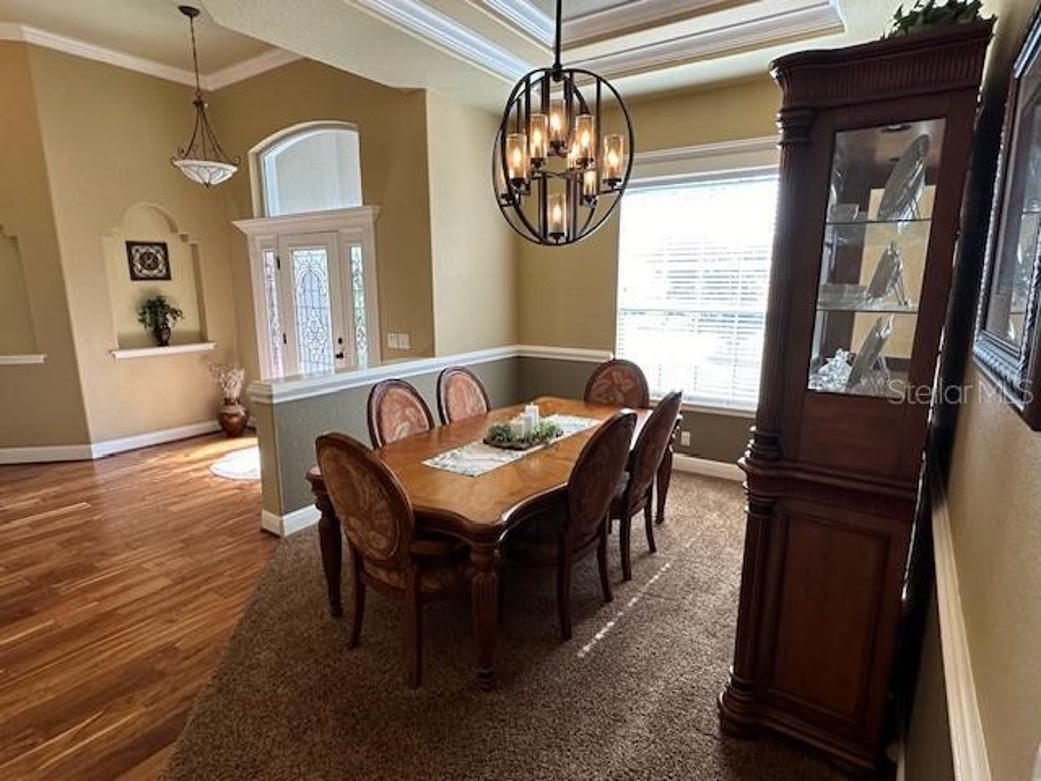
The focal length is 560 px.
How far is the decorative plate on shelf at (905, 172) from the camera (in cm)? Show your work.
Edges: (921, 133), (894, 220)
Real size ~ 25.7 cm
Size in the image = sqrt((921 - 894)**2 + (220 - 133)**2) = 91 px
Distance from the camera = focal length * real size / size in the image = 560 * 25.7 / 91 = 158.2 cm
